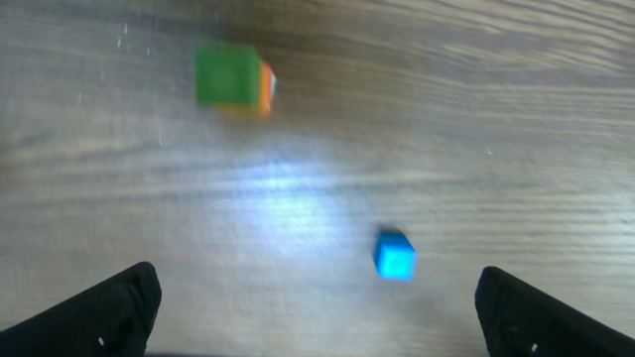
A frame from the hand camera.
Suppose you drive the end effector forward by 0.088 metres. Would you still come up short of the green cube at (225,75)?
No.
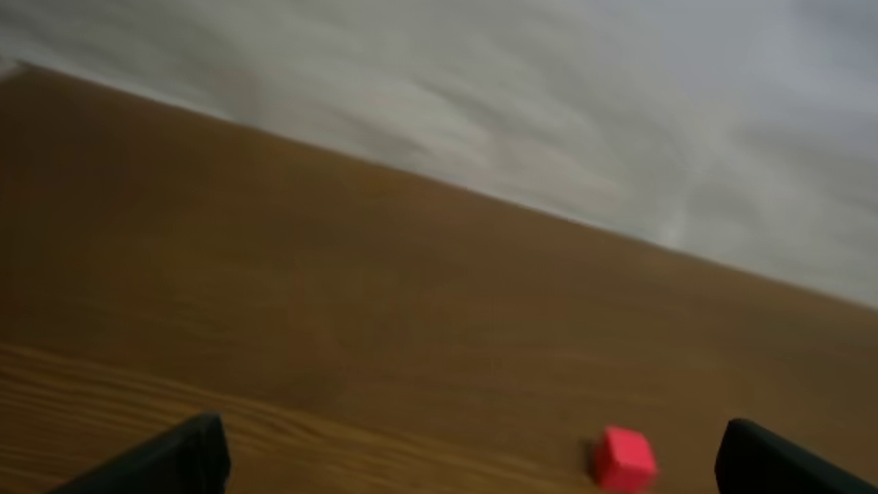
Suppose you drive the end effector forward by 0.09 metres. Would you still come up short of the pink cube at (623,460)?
Yes.
